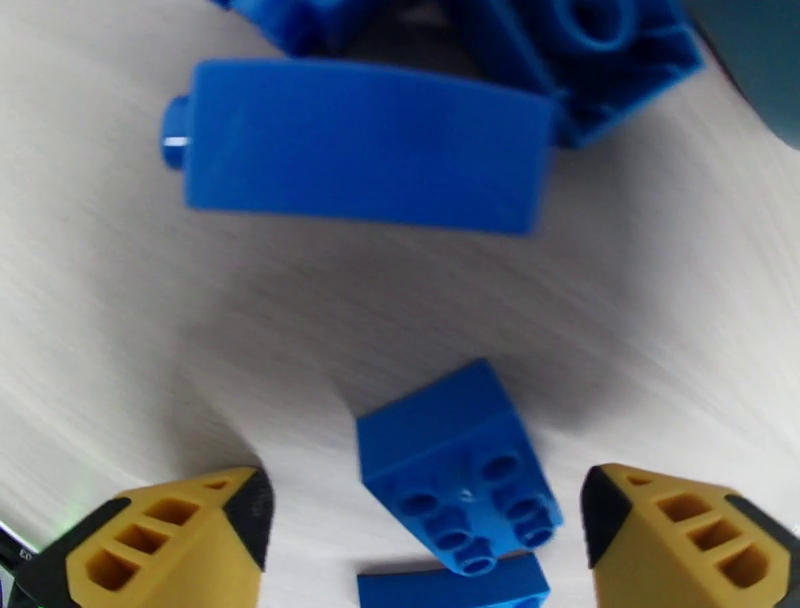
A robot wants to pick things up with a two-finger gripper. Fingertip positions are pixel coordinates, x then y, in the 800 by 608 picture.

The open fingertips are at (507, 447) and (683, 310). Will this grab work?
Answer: No

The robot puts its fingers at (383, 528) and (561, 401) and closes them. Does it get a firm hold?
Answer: Yes

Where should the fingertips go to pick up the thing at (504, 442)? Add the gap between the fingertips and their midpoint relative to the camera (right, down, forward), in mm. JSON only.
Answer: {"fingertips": [[368, 512], [566, 414]], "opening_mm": 52, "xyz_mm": [13, 39, 89]}

